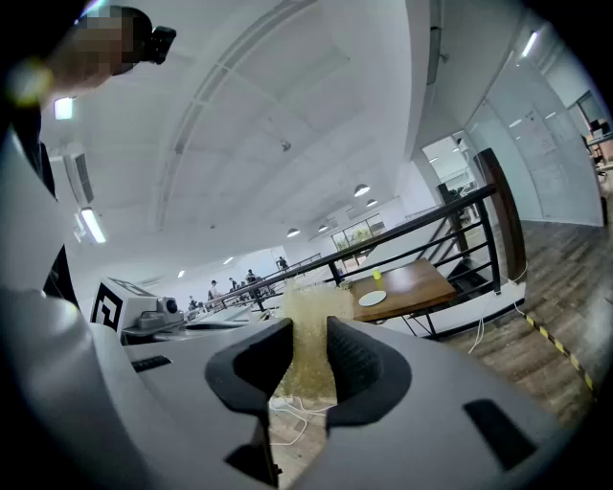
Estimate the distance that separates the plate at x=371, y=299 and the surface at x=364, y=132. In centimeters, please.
438.5

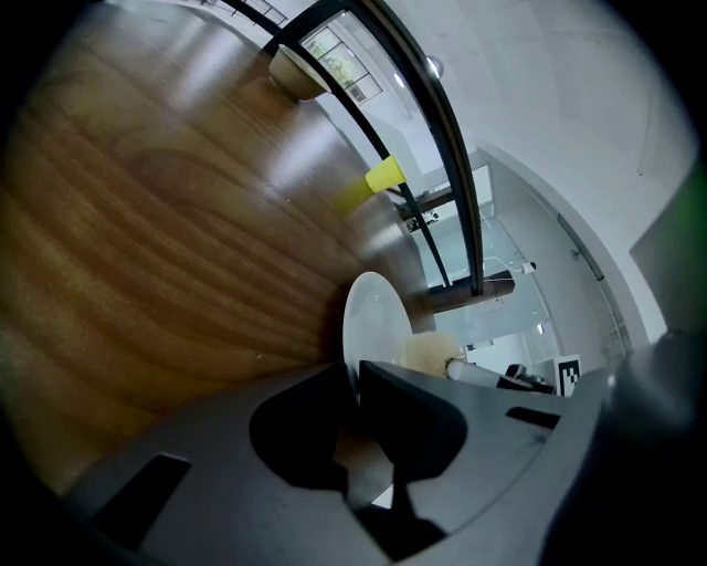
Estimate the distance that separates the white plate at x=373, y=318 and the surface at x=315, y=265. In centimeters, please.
7.8

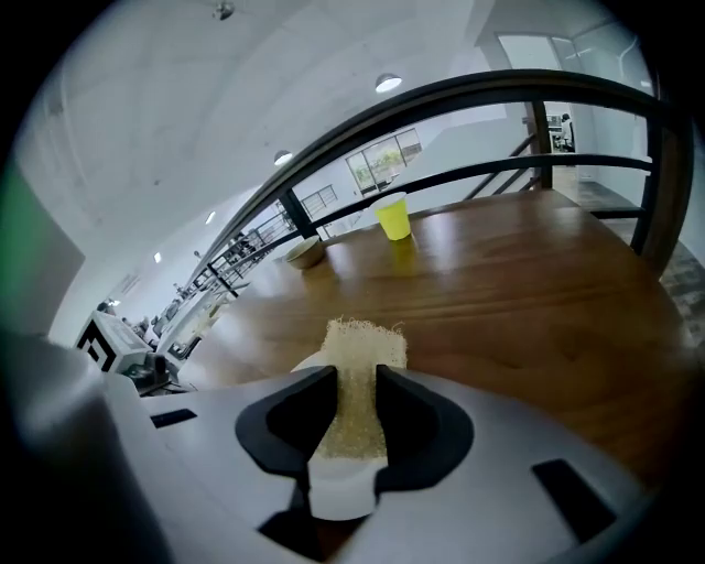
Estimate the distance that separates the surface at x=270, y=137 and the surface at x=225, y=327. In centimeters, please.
504.8

